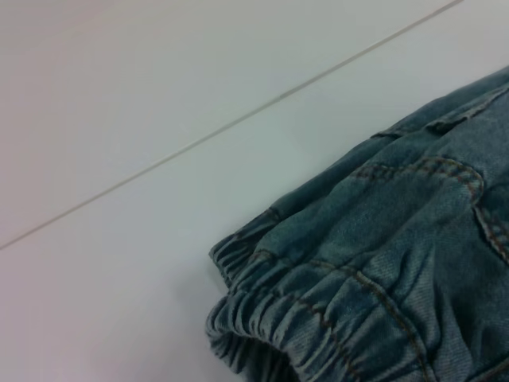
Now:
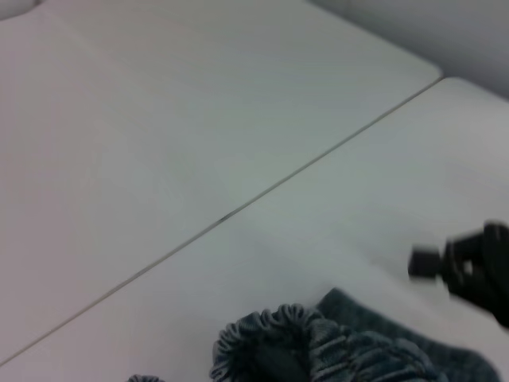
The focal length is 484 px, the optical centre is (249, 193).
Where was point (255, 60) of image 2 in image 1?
out of view
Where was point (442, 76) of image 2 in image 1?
out of view
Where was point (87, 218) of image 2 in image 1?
out of view
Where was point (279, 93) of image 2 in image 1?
out of view
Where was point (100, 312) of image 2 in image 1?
[436, 29]
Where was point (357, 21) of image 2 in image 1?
out of view
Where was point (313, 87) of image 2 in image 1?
out of view
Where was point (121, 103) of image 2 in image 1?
out of view
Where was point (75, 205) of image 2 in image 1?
out of view
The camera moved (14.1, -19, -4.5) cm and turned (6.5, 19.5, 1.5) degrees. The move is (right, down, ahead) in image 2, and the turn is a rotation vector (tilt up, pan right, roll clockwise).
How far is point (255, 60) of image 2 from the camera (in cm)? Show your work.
Match in image 1: out of view, so can't triangulate
Depth ≈ 77.1 cm
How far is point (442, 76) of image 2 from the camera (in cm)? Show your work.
Match in image 1: out of view, so can't triangulate
Depth ≈ 76.9 cm
